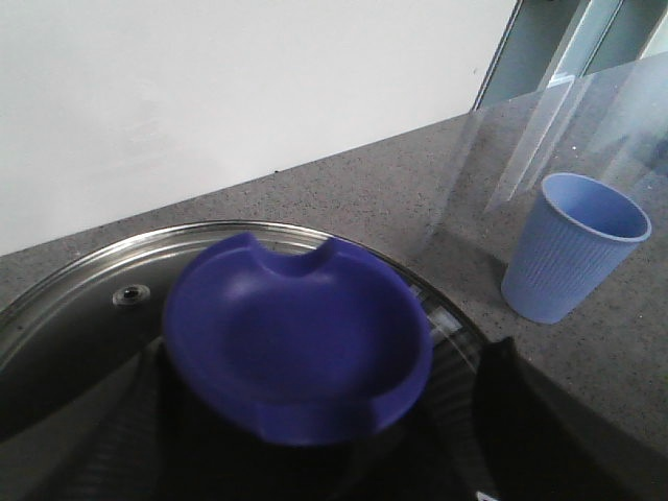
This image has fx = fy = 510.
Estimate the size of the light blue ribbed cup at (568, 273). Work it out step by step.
Real size: about 11.6 cm
Opposite edges: (549, 323), (605, 185)
Size in pixels = sqrt((605 - 549)^2 + (323 - 185)^2) = 149 px
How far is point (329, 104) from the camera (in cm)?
49.0
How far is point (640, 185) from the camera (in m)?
0.657
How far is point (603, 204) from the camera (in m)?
0.404
